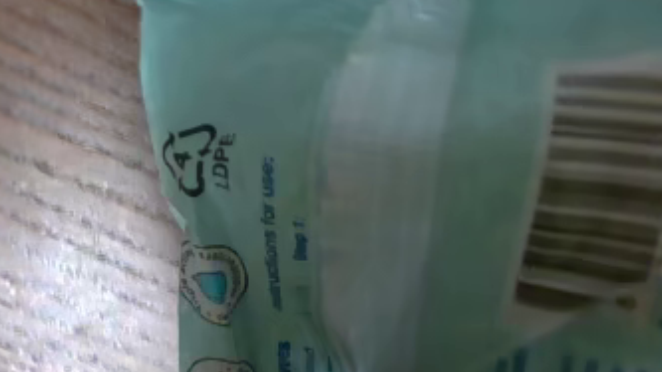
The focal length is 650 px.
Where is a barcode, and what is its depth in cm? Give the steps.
Location: (633, 118)
Edge pixels: (598, 299), (640, 74)
Apparent size = √((640 − 598)² + (299 − 74)²) = 229 px
Physical size ≈ 3.1 cm
Depth = focal length × physical size / apparent size = 650 × 3.1 / 229 = 8.8 cm
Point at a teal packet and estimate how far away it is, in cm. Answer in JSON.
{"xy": [509, 166], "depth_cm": 8.7}
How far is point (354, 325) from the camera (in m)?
0.093
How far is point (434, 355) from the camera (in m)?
0.094
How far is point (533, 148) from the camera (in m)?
0.086
